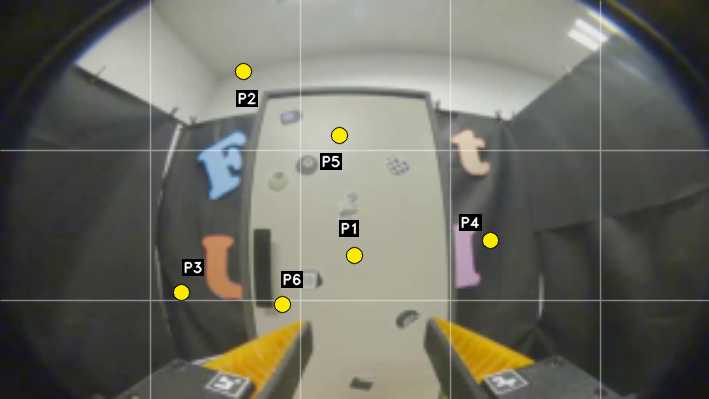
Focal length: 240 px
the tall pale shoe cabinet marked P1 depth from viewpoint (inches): 15.5
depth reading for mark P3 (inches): 32.7
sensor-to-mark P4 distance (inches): 37.9
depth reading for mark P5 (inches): 18.0
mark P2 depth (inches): 69.8
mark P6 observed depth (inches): 14.5
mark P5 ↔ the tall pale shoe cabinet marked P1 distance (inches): 10.2
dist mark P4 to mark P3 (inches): 57.2
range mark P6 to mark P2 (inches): 90.7
